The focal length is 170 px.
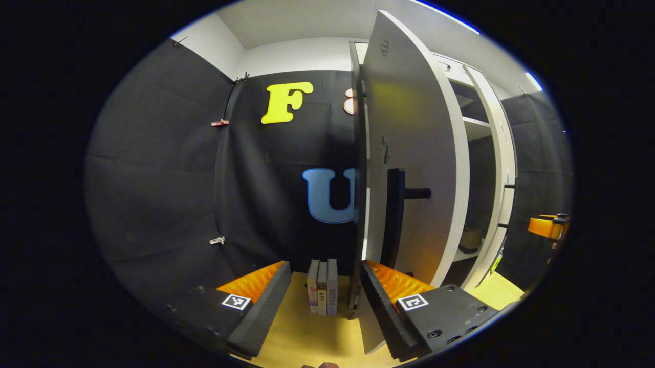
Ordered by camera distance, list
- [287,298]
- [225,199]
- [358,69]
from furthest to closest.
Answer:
[225,199]
[287,298]
[358,69]

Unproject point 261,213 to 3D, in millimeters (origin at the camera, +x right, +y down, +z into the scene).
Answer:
(-354, 171, 819)

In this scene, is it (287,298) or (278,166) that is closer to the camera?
(287,298)

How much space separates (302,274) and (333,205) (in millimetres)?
505

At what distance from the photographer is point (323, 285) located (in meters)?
0.444

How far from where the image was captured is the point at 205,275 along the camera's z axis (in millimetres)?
502

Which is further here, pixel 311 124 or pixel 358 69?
pixel 311 124

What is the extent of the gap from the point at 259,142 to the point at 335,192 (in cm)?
50.7

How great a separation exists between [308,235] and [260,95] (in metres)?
0.967

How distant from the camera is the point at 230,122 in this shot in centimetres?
73.1

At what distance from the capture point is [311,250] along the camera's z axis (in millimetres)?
856

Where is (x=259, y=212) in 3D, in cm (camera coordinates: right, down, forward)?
(-36.2, 16.4, 81.7)

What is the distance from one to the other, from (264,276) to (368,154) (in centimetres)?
32.3

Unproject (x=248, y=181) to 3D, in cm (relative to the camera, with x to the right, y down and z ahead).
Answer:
(-41.4, -2.9, 79.3)

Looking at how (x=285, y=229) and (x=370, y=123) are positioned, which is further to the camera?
(x=285, y=229)

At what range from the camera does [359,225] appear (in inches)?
13.92

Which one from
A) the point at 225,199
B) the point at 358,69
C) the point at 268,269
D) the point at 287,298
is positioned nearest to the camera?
the point at 268,269

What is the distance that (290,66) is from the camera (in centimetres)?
78.8

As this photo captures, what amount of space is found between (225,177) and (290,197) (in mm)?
370

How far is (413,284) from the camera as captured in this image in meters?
0.081

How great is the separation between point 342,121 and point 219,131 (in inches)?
26.88

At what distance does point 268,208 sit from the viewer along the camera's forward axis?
32.47 inches

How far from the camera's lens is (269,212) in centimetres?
82.7
